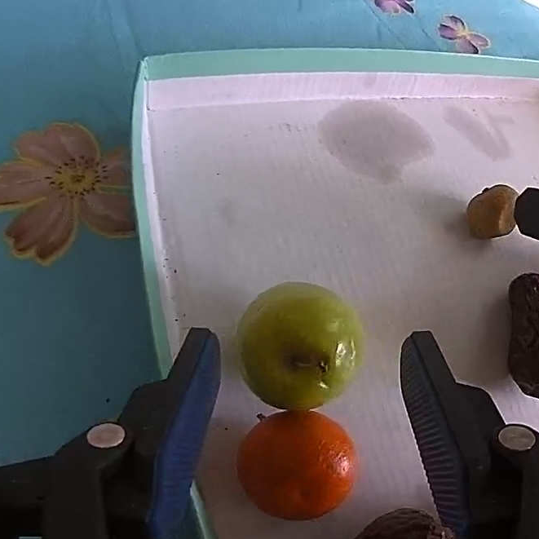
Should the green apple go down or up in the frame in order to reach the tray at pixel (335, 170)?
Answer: Up
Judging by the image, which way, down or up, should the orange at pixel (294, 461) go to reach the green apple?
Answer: Up
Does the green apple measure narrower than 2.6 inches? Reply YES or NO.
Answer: YES
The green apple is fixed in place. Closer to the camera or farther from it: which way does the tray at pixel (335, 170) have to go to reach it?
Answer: Closer
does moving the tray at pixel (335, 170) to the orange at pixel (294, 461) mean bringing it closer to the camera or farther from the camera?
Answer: Closer
